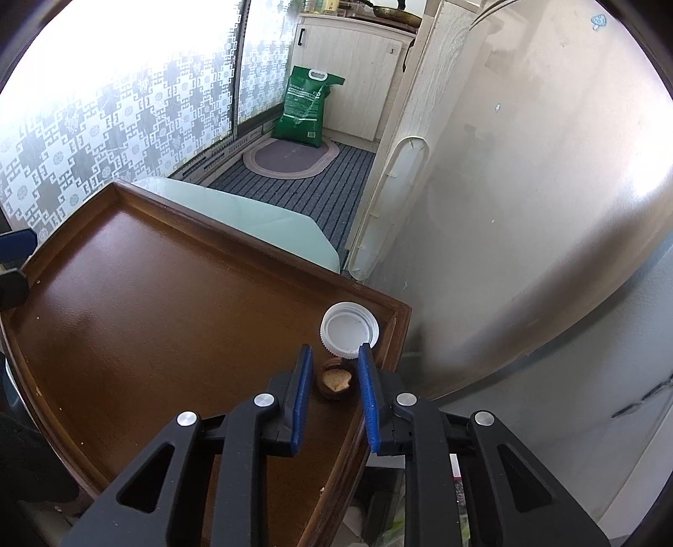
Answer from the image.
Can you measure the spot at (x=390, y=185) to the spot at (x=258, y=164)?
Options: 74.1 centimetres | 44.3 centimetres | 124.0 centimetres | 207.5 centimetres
74.1 centimetres
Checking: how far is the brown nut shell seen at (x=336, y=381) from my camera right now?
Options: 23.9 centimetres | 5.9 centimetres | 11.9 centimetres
11.9 centimetres
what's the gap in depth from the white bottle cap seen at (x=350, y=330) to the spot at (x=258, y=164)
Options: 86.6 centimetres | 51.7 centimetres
86.6 centimetres
